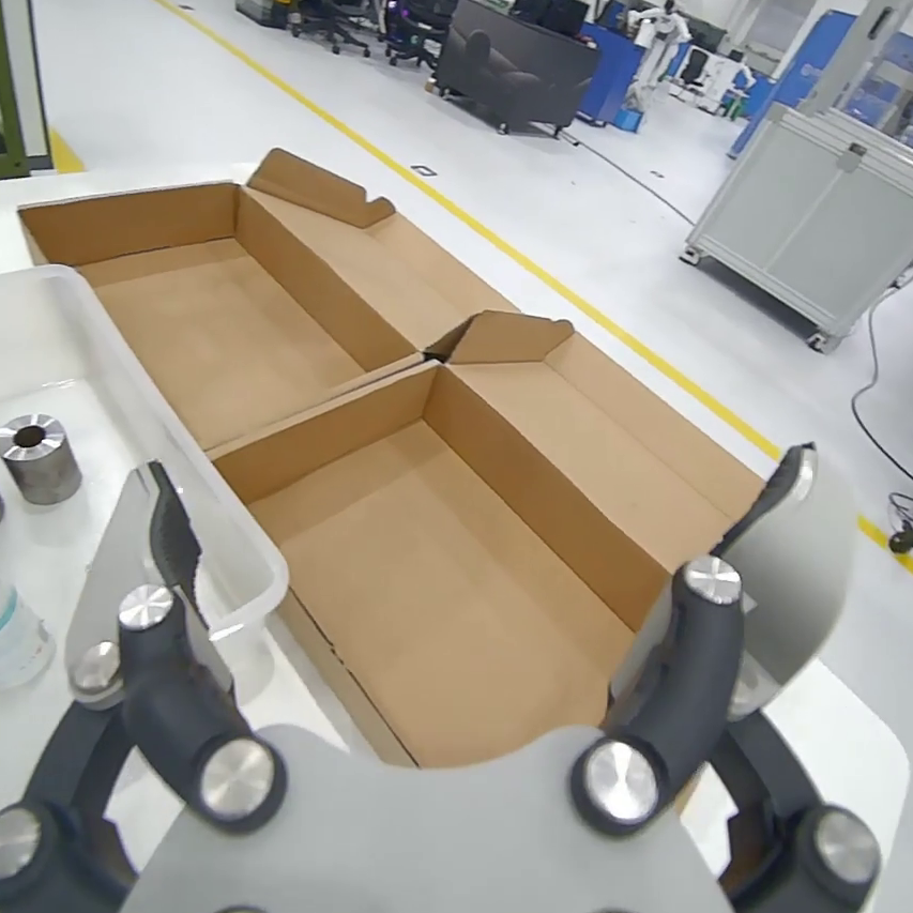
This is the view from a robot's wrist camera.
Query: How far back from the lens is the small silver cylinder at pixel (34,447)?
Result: 12.5 in
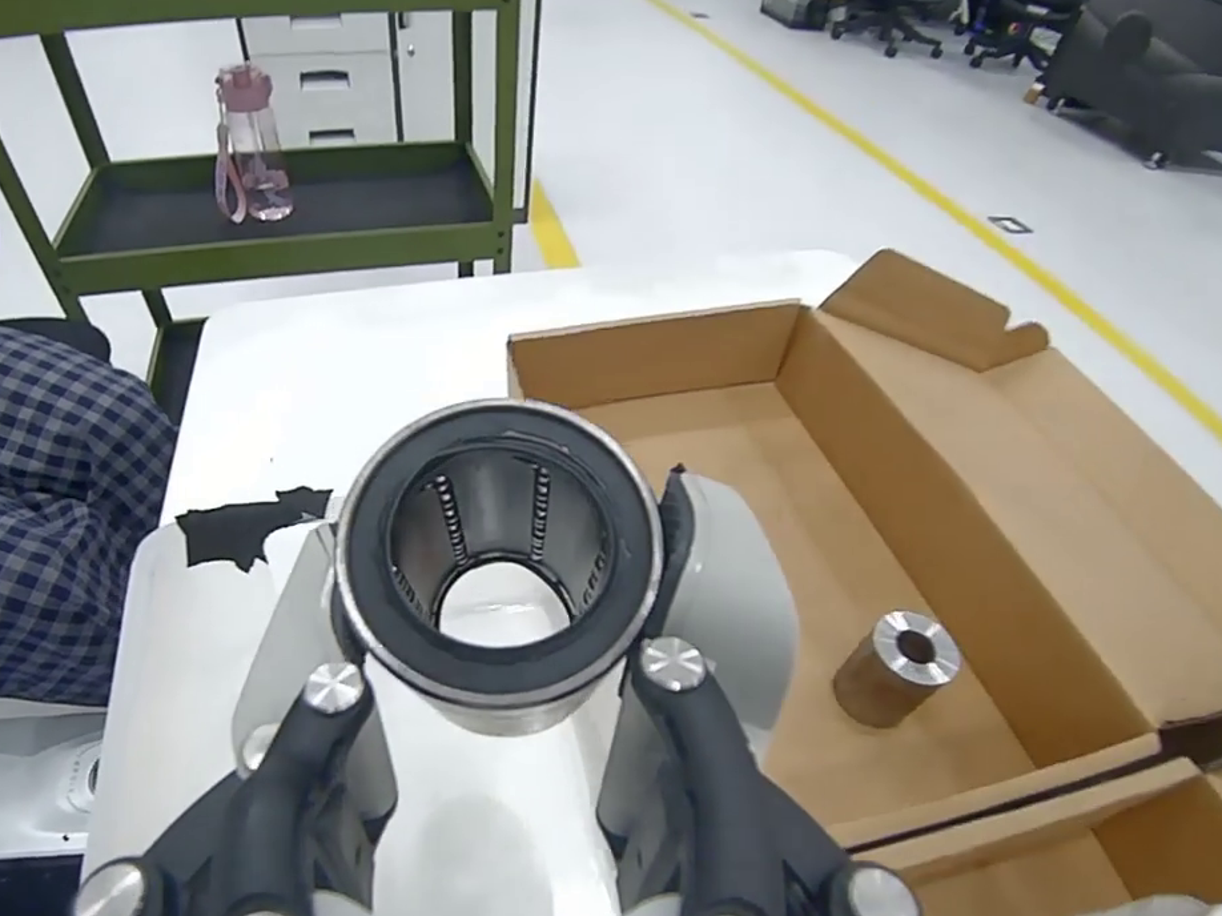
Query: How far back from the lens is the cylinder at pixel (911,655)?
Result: 11.7 in
